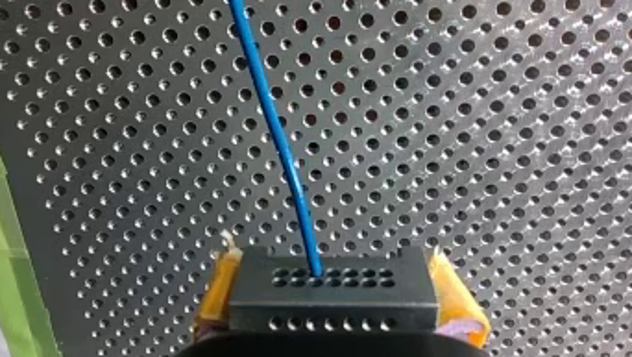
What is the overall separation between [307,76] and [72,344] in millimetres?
300

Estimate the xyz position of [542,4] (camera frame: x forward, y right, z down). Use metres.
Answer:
(0.333, 0.135, -0.103)

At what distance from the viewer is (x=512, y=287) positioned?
0.421 metres

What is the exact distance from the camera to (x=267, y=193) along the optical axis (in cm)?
39.1

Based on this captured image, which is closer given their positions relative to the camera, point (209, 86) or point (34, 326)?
point (209, 86)

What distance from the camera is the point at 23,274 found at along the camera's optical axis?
43.0 centimetres

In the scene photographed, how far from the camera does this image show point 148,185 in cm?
39.5

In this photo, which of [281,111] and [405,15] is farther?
[281,111]

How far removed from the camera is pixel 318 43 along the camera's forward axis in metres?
0.347

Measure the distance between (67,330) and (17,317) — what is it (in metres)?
0.040

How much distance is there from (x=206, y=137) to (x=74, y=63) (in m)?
0.092

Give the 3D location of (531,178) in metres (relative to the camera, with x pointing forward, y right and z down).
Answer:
(0.379, 0.147, 0.000)

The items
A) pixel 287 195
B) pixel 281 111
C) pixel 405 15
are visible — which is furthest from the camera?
pixel 287 195

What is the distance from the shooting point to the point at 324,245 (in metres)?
0.411

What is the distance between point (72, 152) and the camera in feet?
1.254

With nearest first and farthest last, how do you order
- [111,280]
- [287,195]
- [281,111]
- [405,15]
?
[405,15] → [281,111] → [287,195] → [111,280]

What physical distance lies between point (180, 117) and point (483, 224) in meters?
0.223

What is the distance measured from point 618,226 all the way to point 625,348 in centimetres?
12.0

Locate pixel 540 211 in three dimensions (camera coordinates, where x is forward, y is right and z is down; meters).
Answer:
(0.390, 0.158, 0.024)

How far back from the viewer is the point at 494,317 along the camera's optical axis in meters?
0.435

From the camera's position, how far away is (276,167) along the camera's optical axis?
38.2cm

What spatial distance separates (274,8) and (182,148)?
113mm
